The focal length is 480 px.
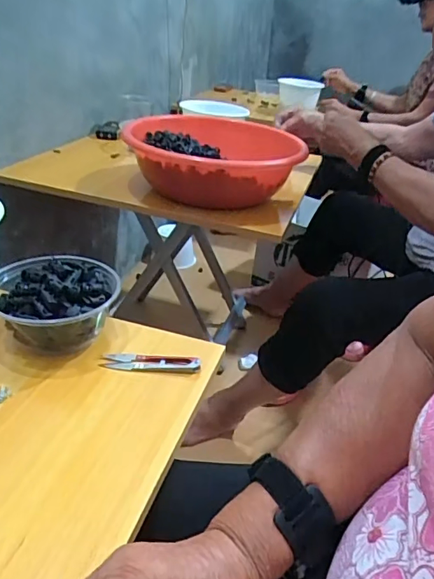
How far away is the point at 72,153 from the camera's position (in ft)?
3.61

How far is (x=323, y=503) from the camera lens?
0.30 m

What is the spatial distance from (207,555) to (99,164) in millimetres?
948

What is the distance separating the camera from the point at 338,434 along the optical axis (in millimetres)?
318

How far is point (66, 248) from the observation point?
144.7 centimetres

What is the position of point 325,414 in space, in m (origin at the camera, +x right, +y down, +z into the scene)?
(0.075, 0.087, 0.330)

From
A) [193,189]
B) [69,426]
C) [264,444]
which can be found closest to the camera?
[69,426]

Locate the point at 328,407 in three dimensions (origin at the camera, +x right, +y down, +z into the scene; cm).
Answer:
(7.8, 8.3, 33.3)

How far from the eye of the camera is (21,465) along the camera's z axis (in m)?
0.38

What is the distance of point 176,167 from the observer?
815mm

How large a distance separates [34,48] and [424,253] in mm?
877

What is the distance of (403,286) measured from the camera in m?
0.91

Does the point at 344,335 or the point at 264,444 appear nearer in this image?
the point at 344,335

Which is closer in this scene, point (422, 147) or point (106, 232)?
point (422, 147)

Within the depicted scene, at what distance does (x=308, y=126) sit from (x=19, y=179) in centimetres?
66.0

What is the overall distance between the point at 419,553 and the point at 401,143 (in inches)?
43.81

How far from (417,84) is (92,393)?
6.213ft

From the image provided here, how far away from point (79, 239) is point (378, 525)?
4.294ft

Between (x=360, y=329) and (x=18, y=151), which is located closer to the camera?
(x=360, y=329)

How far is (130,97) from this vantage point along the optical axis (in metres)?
1.25

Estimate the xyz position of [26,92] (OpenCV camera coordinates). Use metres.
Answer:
(-0.400, -0.412, 1.038)

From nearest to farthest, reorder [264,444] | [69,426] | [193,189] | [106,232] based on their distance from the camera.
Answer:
[69,426], [193,189], [264,444], [106,232]

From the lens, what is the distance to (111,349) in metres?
0.52
